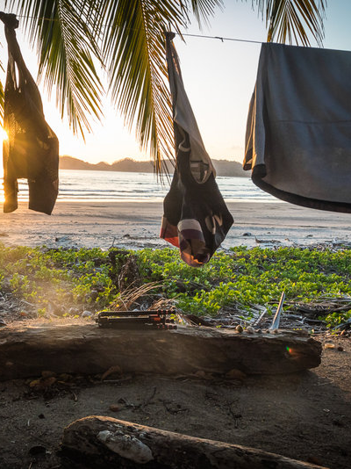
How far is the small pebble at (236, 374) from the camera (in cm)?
312.5
